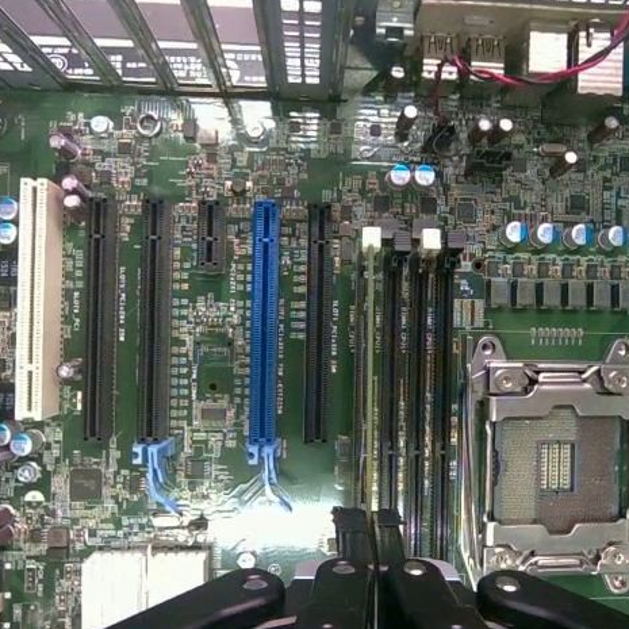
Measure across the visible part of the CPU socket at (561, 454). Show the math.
Physical span ≈ 8.4 cm
Edges: (558, 572), (565, 361)
Span in the image = √((565 − 558)² + (572 − 361)²) = 211 px
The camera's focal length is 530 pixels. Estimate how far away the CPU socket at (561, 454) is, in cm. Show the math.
Distance from the camera = focal length × physical span / span in the image = 530 × 8.4 / 211 = 21.1 cm
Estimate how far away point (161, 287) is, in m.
0.204
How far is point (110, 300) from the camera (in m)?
0.203
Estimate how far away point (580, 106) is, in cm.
19.8
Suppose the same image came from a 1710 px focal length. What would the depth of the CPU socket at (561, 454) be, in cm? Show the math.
Distance from the camera = focal length × physical span / span in the image = 1710 × 8.4 / 211 = 68.1 cm
